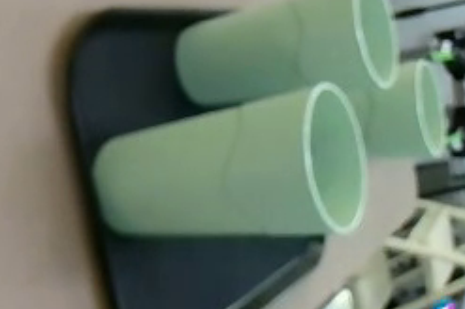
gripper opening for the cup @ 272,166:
75 mm
